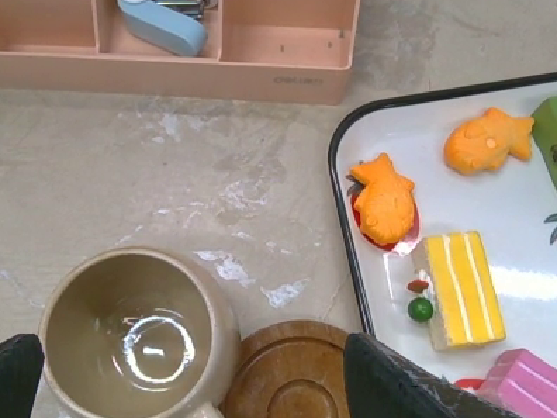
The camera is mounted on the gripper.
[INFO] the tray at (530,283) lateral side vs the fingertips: right
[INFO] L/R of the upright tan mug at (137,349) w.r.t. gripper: left
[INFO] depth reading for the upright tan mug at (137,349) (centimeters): 33.2
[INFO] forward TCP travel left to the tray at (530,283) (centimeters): 12.8
